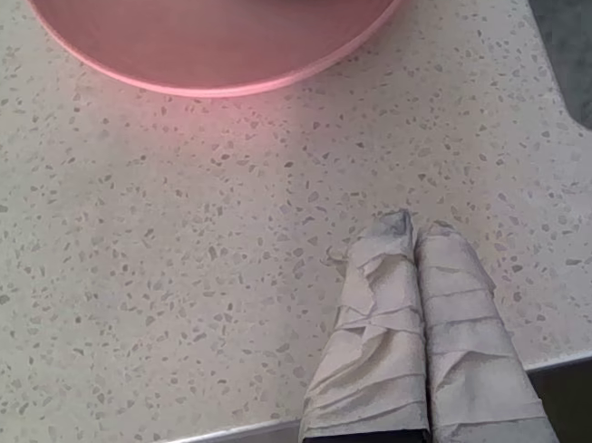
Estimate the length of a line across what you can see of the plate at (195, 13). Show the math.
Actual size ≈ 16.6 cm
Endpoints: (35, 13), (393, 13)
Size in the image = 393 - 35 = 358 px
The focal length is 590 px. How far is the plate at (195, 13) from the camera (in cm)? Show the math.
Depth = focal length * actual size / size in the image = 590 * 16.6 / 358 = 27.4 cm
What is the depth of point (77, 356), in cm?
26.1
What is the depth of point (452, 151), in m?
0.29
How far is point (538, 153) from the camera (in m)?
0.29
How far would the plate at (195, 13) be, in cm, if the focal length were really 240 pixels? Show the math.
Depth = focal length * actual size / size in the image = 240 * 16.6 / 358 = 11.1 cm
